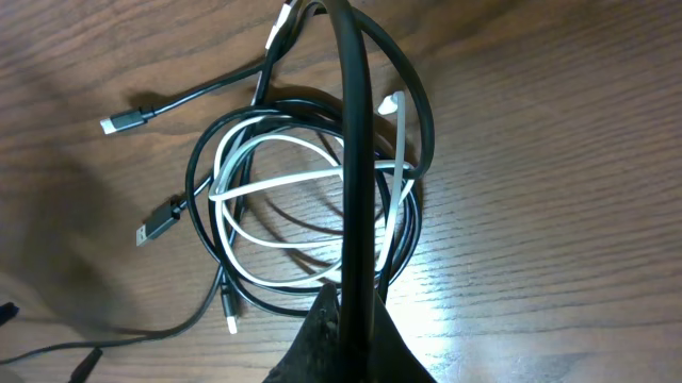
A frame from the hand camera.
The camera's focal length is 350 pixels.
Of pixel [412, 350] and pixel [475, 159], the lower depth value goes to pixel [475, 159].
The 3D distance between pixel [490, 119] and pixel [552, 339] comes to 5 in.
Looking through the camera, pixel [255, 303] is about 9 in away.
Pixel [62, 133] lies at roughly 10 in from the camera.
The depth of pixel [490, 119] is 7 in.
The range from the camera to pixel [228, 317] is 10 in.
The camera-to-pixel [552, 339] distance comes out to 8 in.
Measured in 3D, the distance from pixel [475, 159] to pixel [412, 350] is 5 in.
